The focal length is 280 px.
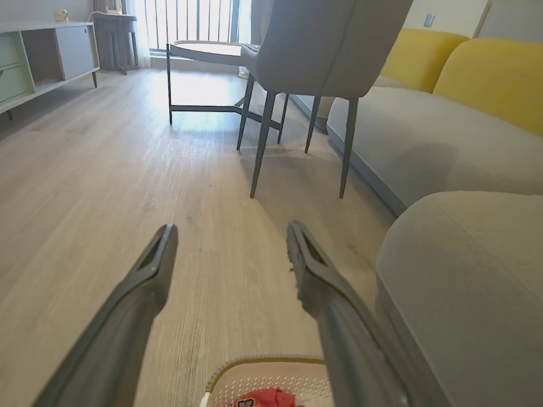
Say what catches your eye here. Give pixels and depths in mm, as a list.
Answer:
- grey chair (327,45): 835 mm

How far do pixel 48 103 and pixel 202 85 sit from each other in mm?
1359

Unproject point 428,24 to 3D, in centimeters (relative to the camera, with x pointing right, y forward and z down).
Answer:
(128.5, 230.8, -147.1)

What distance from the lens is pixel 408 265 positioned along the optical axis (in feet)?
2.007

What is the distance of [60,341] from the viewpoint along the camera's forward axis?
0.554 m

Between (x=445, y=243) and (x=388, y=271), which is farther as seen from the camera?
(x=388, y=271)

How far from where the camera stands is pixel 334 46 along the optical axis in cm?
84.0

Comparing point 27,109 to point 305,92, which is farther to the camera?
point 27,109

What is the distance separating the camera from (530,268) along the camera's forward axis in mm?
432

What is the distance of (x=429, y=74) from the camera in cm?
183.1

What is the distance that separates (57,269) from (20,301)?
0.386 ft

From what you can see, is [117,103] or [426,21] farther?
[426,21]

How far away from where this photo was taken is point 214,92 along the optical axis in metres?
2.486

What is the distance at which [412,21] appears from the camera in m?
2.503

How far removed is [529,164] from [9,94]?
2.171m

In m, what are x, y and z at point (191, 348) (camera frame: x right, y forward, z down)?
(-0.176, 0.596, 0.319)

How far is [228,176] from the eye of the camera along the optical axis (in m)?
1.255

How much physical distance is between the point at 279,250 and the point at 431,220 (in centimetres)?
44.7
